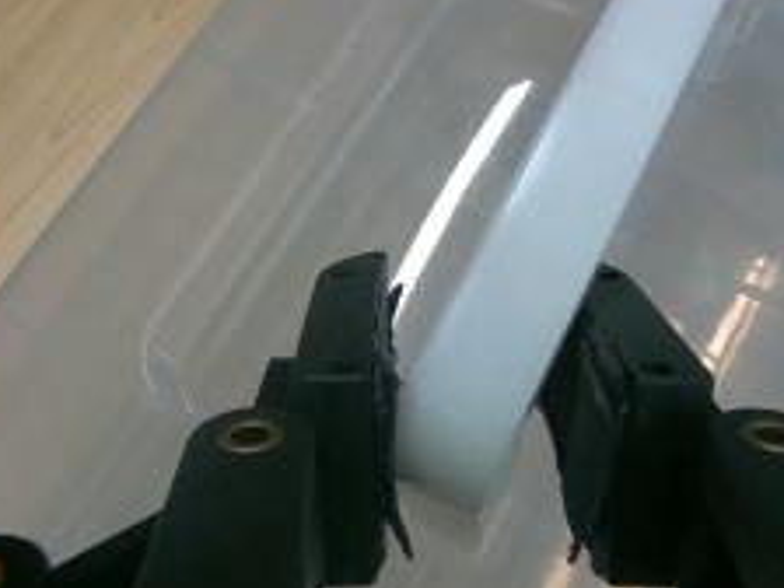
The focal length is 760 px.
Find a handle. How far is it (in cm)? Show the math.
Pixel: (582, 155)
Edge pixels: (524, 165), (622, 212)
Size in pixels = √((622 - 524)² + (212 - 165)²) = 109 px
Real size ≈ 1.4 cm
Distance = focal length · real size / size in pixels = 760 · 1.4 / 109 = 9.8 cm
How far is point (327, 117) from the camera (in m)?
0.354
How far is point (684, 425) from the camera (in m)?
0.081
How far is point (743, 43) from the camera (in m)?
0.370
